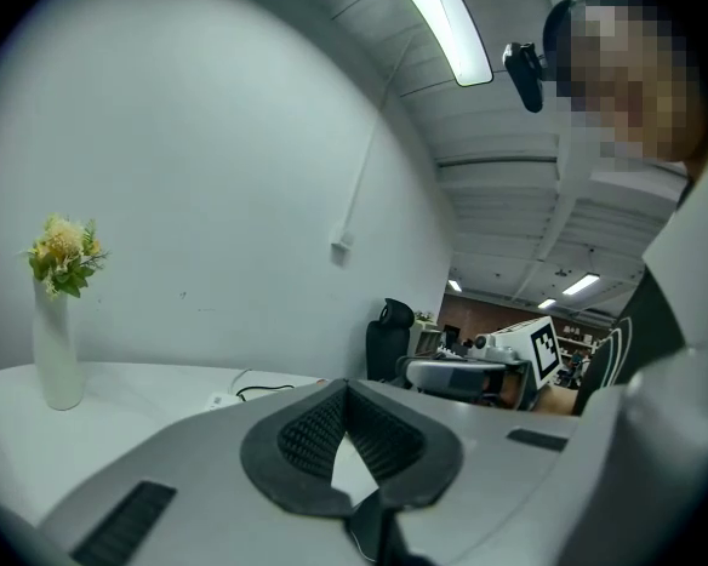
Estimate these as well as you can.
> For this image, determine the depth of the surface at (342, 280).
approximately 87.2 cm
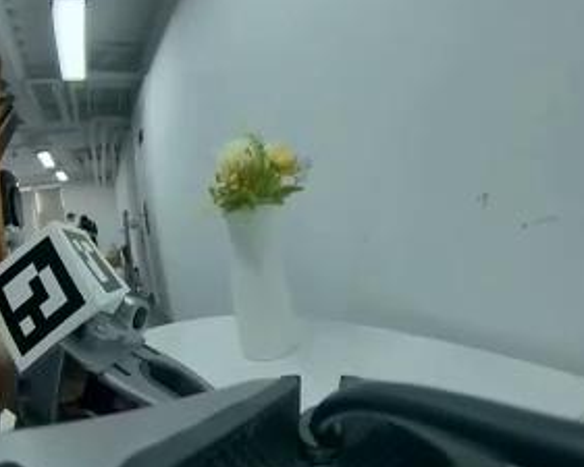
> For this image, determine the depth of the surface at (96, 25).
approximately 214.8 cm
